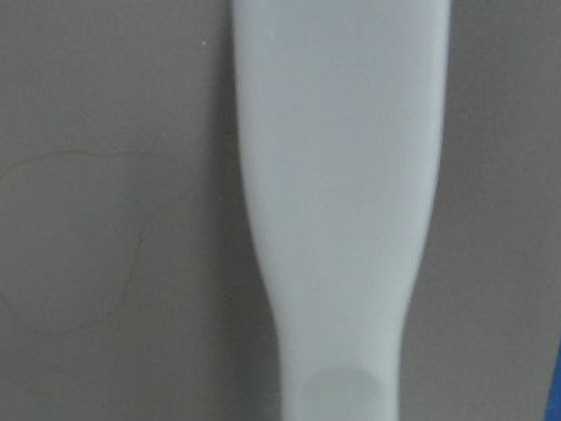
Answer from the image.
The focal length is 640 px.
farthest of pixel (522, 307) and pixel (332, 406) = Pixel (522, 307).
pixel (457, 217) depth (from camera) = 10 inches.
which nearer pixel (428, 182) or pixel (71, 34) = Pixel (428, 182).
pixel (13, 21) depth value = 9 inches.
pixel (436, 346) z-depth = 10 inches.
